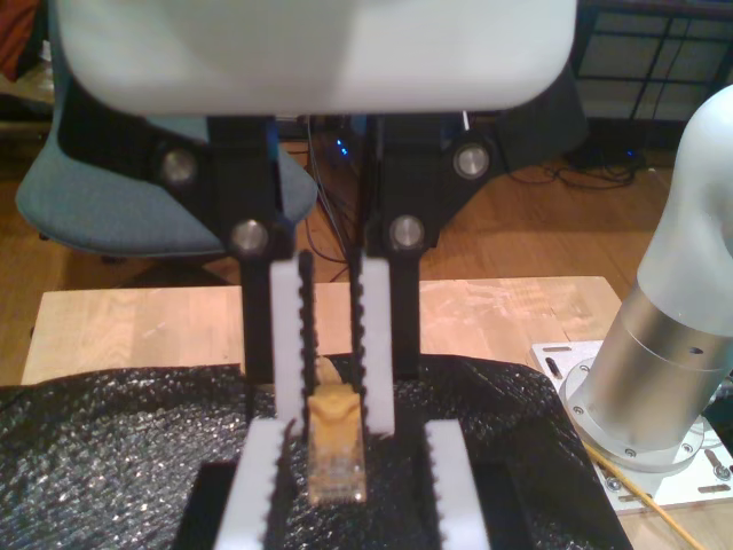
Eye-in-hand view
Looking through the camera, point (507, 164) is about 14 cm away.
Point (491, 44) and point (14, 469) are 45 cm apart.
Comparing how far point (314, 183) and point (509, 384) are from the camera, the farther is point (314, 183).
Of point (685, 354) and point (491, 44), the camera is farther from point (685, 354).
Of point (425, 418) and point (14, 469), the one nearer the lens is point (14, 469).
